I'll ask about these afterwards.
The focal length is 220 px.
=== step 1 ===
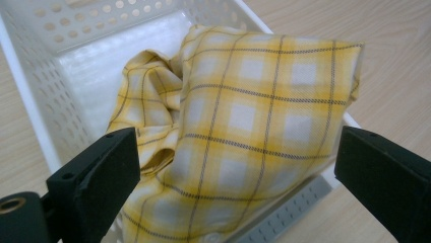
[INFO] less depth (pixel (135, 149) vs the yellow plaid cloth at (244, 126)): Pixel (135, 149).
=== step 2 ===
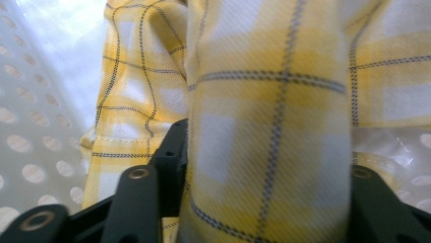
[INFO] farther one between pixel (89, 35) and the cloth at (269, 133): Pixel (89, 35).
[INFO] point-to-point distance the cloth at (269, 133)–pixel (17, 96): 12 cm.
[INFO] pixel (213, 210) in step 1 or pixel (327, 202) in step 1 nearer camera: Pixel (213, 210) in step 1.
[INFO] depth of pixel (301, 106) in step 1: 11 cm.
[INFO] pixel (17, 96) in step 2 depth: 10 cm.
